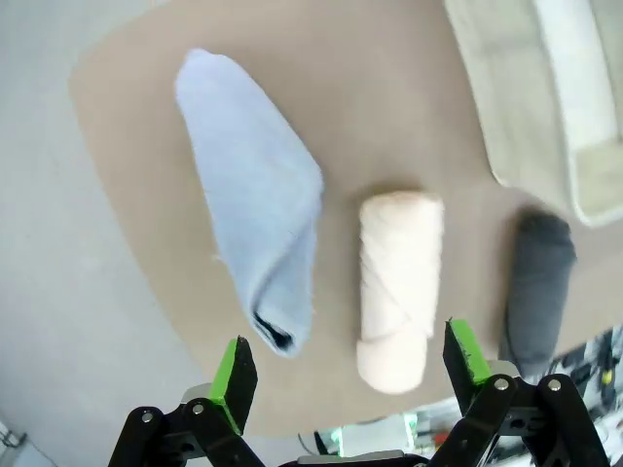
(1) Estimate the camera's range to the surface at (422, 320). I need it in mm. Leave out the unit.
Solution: 331
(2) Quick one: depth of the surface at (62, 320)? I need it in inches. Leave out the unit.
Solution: 60.0
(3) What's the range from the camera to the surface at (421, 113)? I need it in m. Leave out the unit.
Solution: 0.323
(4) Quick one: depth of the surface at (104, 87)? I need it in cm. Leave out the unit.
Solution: 31.0
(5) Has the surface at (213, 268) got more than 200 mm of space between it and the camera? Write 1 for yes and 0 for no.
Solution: 1
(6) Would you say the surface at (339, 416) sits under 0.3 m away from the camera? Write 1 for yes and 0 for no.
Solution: 0
